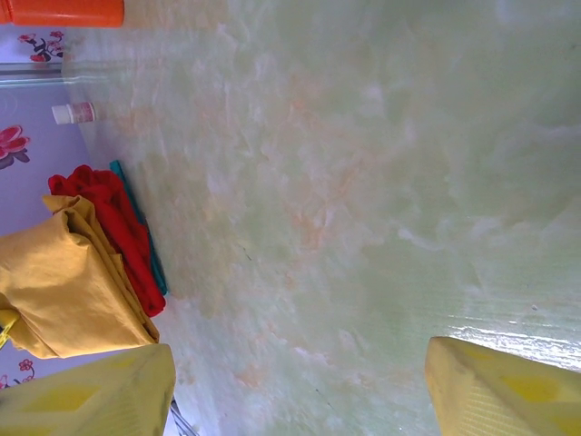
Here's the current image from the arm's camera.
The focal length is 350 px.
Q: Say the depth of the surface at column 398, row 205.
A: About 15.6 centimetres
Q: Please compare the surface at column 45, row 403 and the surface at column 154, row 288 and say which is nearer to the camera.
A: The surface at column 45, row 403
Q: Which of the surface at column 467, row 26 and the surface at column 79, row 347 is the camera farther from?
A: The surface at column 79, row 347
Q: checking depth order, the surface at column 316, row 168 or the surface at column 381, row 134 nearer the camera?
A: The surface at column 381, row 134
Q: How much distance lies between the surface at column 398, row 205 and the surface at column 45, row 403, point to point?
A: About 13.5 centimetres
